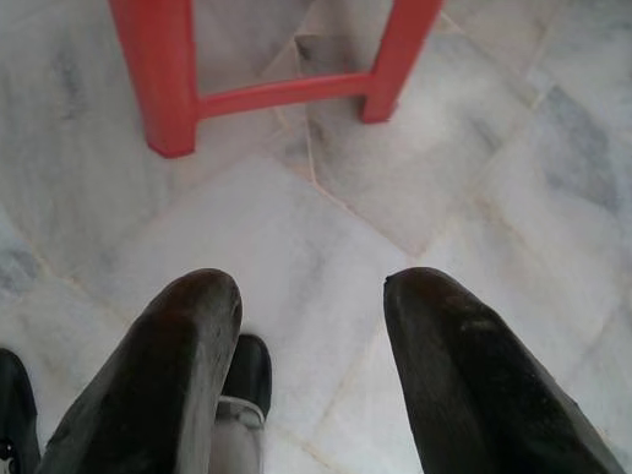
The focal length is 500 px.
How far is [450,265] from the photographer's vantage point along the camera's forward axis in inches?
26.68

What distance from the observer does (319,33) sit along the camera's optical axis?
68.5cm

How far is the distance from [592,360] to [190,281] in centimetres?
74.5

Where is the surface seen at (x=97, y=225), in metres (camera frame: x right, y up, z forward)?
(-0.279, 0.014, 0.614)

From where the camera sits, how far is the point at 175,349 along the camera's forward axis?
0.219 ft

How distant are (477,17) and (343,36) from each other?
198 millimetres

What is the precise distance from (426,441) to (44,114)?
681 mm

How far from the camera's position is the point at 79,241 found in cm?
60.8

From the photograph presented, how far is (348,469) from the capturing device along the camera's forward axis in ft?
2.064

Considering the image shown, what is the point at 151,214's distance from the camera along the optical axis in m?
0.625

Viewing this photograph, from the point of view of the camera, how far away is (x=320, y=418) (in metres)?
0.630

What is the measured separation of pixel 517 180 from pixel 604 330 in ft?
0.790

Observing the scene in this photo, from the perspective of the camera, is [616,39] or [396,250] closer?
[396,250]

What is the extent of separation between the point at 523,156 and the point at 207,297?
2.329 feet

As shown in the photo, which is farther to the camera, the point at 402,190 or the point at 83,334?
the point at 402,190

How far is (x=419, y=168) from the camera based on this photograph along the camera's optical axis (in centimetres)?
68.6

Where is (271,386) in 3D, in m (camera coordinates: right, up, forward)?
(-0.057, -0.190, 0.618)

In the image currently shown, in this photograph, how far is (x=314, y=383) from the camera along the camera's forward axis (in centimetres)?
63.3

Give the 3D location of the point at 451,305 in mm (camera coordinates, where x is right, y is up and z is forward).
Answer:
(21, -11, 77)

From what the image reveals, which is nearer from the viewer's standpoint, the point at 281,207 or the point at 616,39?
the point at 281,207

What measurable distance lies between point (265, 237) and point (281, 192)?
0.205 feet
